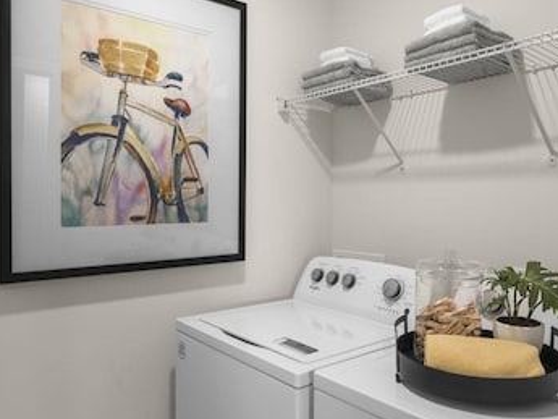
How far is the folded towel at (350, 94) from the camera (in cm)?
185.4
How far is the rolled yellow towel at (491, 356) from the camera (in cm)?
94.9
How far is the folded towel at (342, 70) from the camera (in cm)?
175.3
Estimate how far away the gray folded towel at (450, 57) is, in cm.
140.1
